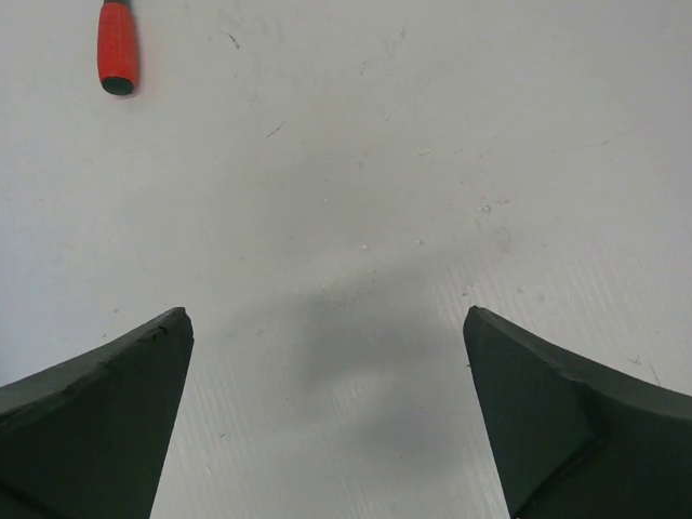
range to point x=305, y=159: 27.6 centimetres.
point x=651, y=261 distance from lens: 24.2 centimetres.
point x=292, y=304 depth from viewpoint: 26.4 centimetres.
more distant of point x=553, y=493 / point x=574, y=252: Point x=574, y=252.
